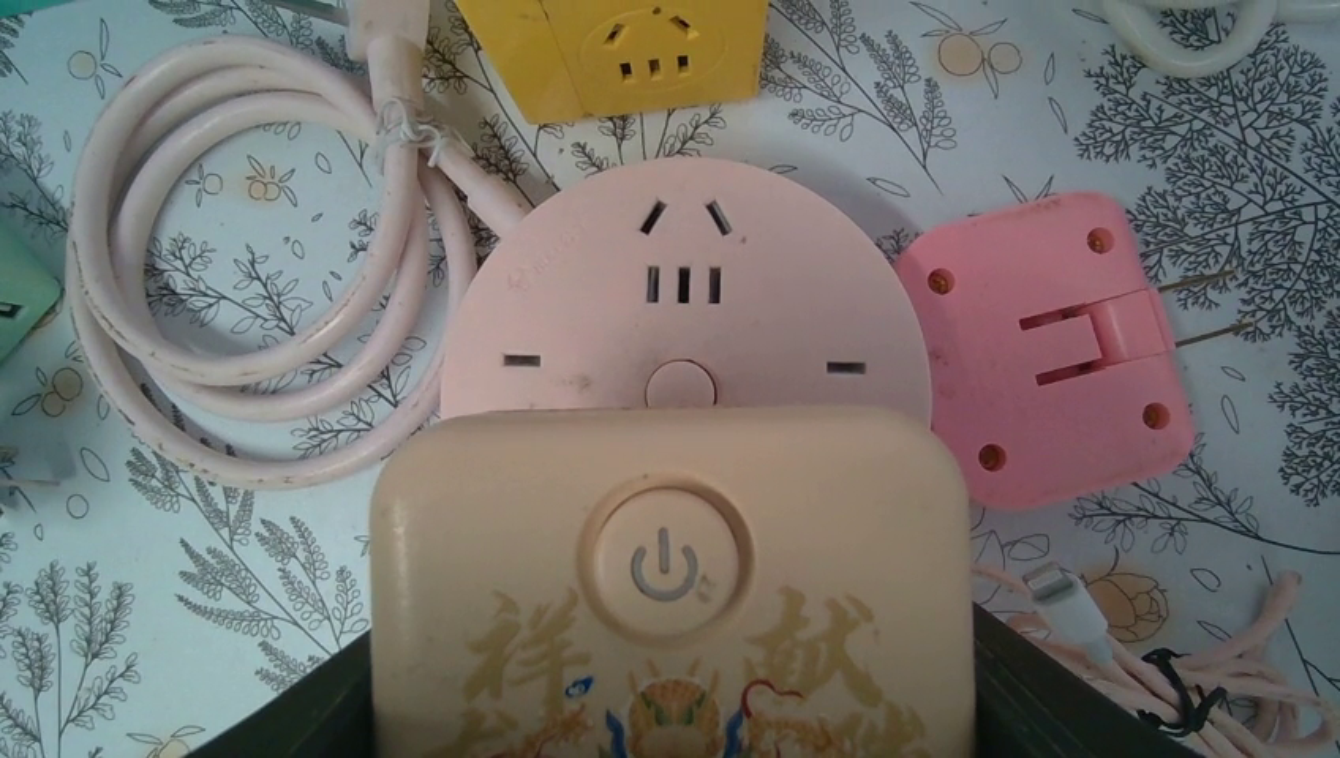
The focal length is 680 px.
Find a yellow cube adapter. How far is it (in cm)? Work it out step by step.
Location: (593, 56)
Opposite edges: (492, 61), (760, 61)
Span in the image = 760 - 492 = 268 px
Real span ~ 5.9 cm
Distance from the camera = focal length * real span / span in the image = 680 * 5.9 / 268 = 15.0 cm
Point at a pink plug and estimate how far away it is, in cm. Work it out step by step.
Location: (1057, 411)
Opposite edges: (1009, 210), (1081, 493)
Span in the image = sqrt((1081 - 1009)**2 + (493 - 210)**2) = 292 px
Real span ~ 6.4 cm
Distance from the camera = focal length * real span / span in the image = 680 * 6.4 / 292 = 14.9 cm
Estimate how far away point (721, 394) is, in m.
0.129
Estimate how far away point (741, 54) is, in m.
0.148
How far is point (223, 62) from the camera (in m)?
0.171
